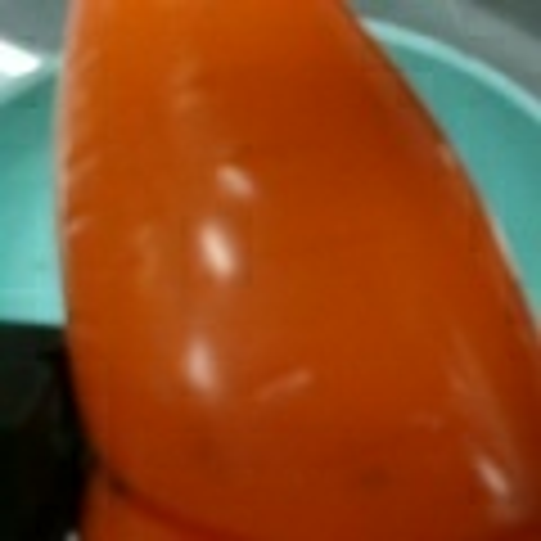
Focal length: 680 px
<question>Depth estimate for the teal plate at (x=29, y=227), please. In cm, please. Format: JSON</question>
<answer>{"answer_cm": 12.8}</answer>
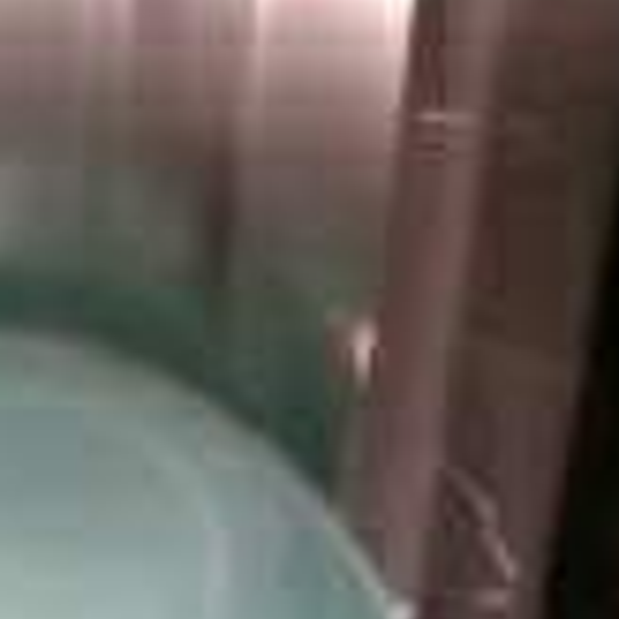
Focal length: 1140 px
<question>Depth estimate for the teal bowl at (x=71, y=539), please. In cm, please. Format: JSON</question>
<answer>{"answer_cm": 20.0}</answer>
